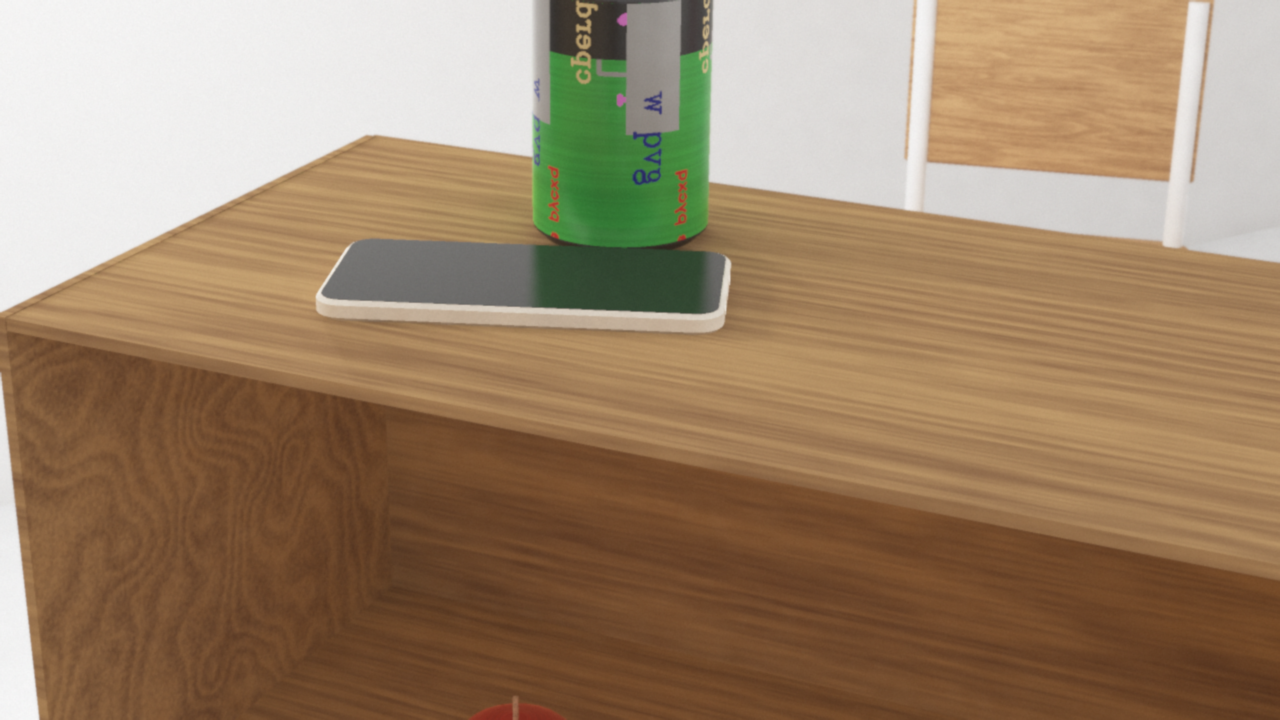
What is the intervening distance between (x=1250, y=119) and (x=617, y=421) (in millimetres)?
4033

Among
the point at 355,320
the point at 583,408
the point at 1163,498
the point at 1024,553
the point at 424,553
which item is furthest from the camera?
the point at 424,553

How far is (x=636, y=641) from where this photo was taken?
1.064 m

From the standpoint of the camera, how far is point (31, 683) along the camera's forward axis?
2.816 m

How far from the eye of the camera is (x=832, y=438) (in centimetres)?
70.2

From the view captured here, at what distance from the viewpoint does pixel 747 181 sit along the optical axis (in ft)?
12.644

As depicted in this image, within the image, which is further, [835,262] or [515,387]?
[835,262]

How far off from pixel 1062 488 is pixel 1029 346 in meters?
0.121

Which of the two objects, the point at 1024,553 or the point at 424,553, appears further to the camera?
the point at 424,553

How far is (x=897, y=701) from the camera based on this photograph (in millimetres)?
1013

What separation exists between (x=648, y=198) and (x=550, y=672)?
286 millimetres

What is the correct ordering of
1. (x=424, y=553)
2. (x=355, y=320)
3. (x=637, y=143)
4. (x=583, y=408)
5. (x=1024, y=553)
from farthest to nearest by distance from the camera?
1. (x=424, y=553)
2. (x=1024, y=553)
3. (x=637, y=143)
4. (x=355, y=320)
5. (x=583, y=408)

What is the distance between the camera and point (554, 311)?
2.585 feet

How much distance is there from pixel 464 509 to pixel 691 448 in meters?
0.404

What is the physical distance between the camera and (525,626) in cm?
107.9

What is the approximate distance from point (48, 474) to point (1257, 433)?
457mm

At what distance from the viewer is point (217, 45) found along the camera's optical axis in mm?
3240

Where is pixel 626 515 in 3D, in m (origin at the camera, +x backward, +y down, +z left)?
(-1.041, 0.076, 0.007)

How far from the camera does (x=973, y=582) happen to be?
0.974m

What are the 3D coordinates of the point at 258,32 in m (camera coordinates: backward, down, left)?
(-3.268, -0.504, 0.587)

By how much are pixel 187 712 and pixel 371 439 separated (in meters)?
0.179

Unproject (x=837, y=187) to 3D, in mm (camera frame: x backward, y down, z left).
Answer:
(-3968, -322, -369)
